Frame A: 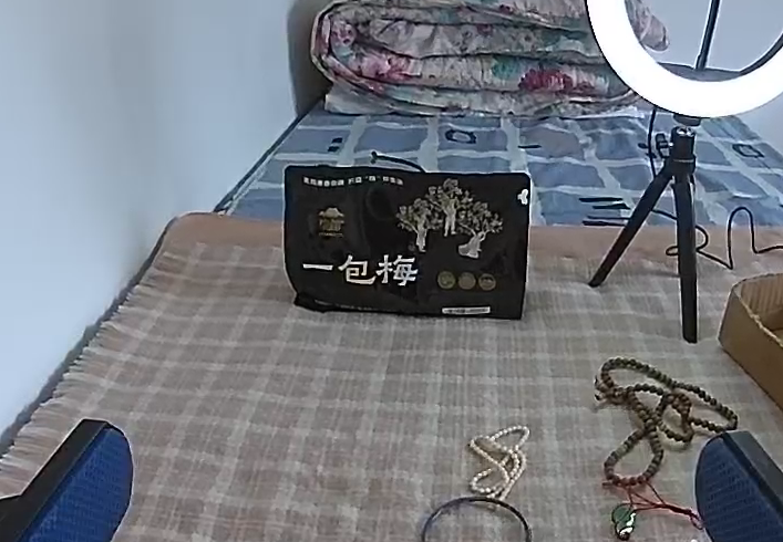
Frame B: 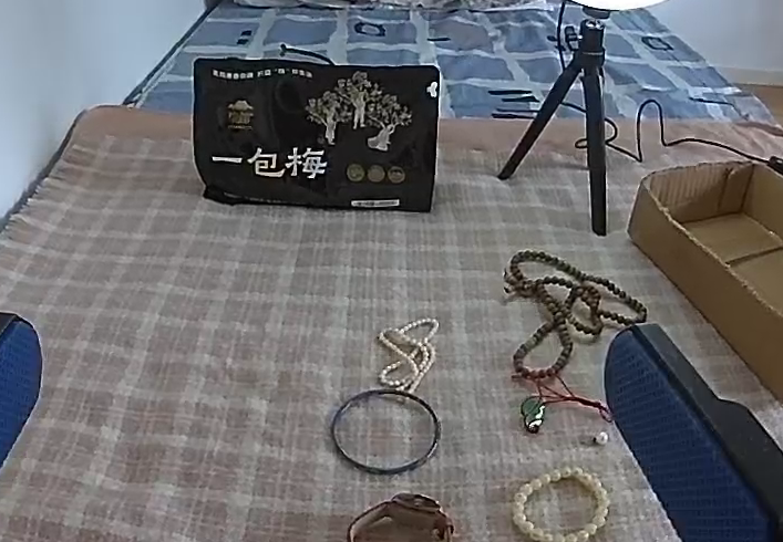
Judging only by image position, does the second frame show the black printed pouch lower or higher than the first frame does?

higher

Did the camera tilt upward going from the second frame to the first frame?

yes

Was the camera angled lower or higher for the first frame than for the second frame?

higher

